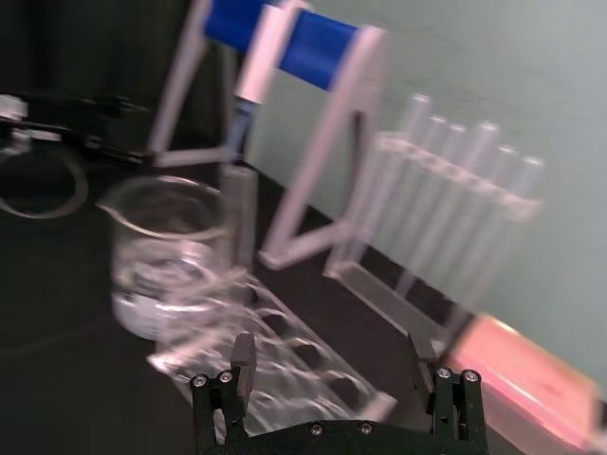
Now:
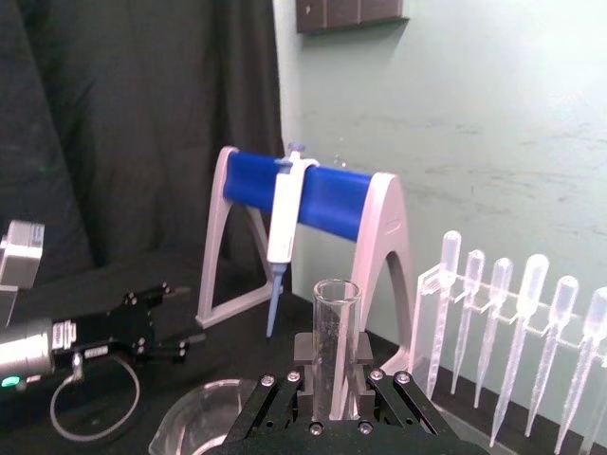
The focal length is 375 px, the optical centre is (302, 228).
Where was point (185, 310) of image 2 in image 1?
[134, 149]
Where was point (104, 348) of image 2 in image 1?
[55, 135]
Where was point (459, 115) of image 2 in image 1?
[448, 25]
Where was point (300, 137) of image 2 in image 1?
hidden
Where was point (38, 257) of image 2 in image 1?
out of view
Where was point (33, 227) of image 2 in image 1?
out of view
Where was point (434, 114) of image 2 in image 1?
[426, 18]
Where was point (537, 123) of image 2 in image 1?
[515, 50]
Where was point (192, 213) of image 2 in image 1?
[152, 63]
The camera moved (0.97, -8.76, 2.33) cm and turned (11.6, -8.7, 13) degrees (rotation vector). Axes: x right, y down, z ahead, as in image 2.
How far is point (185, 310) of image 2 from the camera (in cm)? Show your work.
In image 1: (134, 149)
Lens distortion: small
Corrected for the turn = (134, 149) rotated by (-11.6, 8.7, -13) degrees = (196, 258)
Disparity in y = 258 − 310 = -52 px
Pixels from centre = 258 − 228 = 30 px
Depth = (focal length × move down − pixels from centre × move ahead) ÷ disparity = (375 × (-8.76) − 30 × 2.33) ÷ (-52) = (-3285 − 69.9) ÷ (-52) = -3354.9 ÷ (-52) = 64.5 cm
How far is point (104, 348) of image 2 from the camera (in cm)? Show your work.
In image 1: (55, 135)
Lens distortion: small
Corrected for the turn = (55, 135) rotated by (-11.6, 8.7, -13) degrees = (128, 262)
Disparity in y = 262 − 348 = -86 px
Pixels from centre = 262 − 228 = 34 px
Depth = (focal length × move down − pixels from centre × move ahead) ÷ disparity = (375 × (-8.76) − 34 × 2.33) ÷ (-86) = (-3285 − 79.22) ÷ (-86) = -3364.22 ÷ (-86) = 39.1 cm
